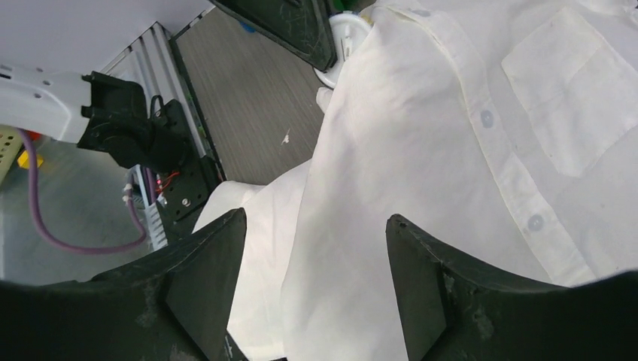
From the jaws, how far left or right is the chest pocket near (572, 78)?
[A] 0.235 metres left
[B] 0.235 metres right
B

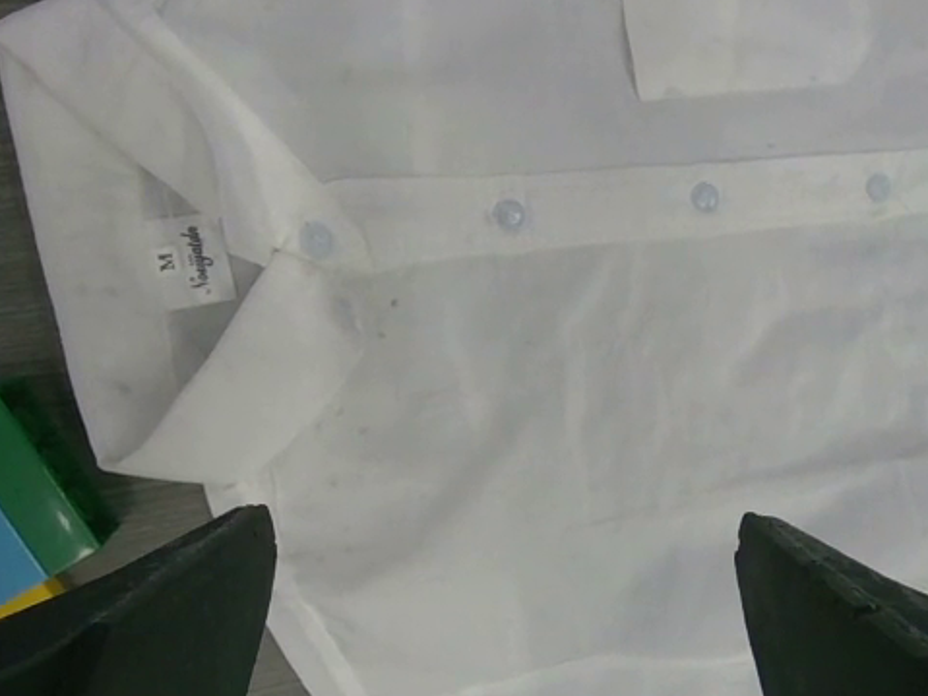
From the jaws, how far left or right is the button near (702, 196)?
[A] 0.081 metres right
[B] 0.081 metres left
A

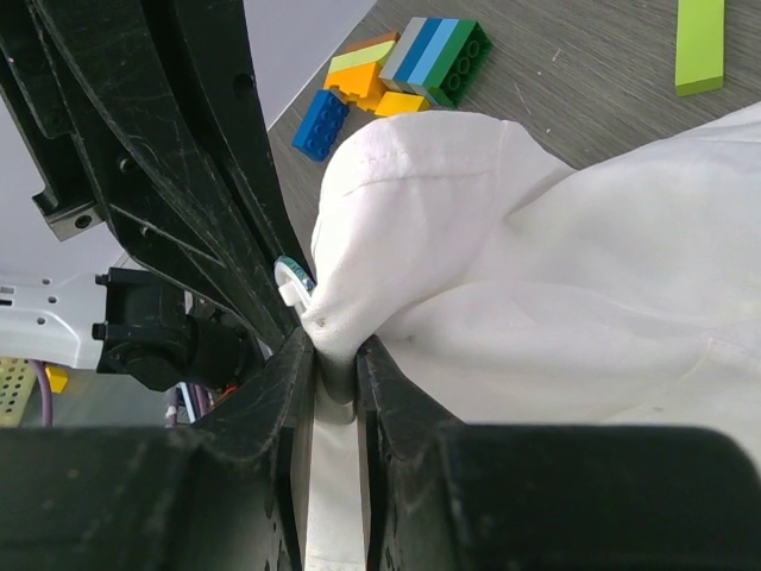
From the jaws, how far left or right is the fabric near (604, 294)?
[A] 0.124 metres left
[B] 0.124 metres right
B

